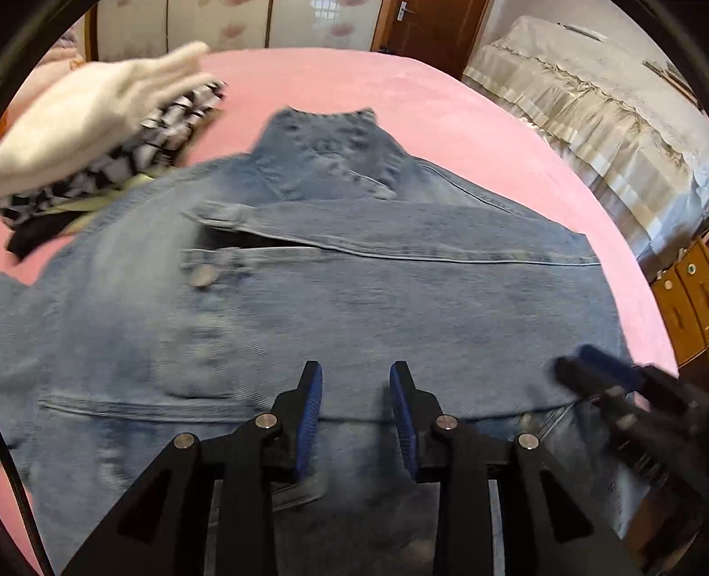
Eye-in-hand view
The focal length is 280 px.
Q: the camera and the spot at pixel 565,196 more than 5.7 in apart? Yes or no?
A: yes
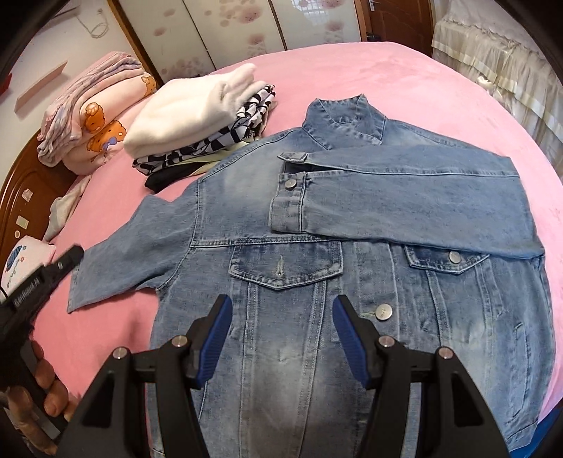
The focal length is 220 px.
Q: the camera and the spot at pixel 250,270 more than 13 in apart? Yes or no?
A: no
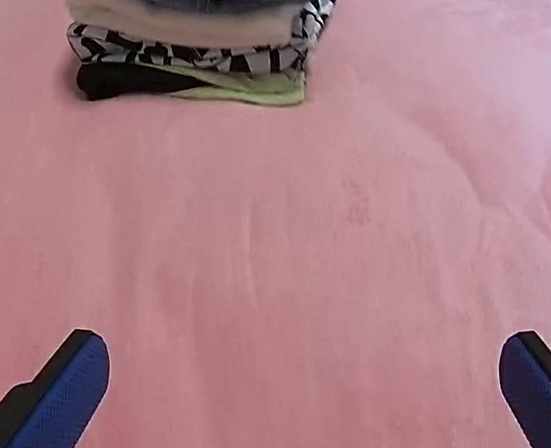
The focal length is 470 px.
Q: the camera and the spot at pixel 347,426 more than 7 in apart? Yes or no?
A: yes
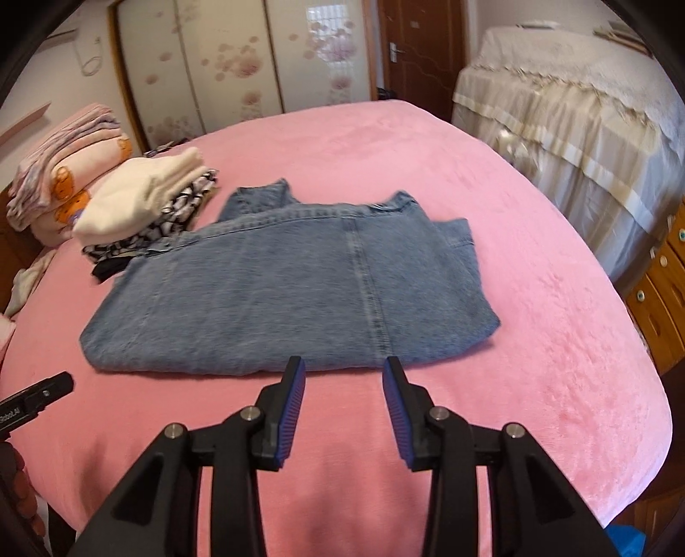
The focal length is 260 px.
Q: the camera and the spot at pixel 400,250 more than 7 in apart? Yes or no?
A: yes
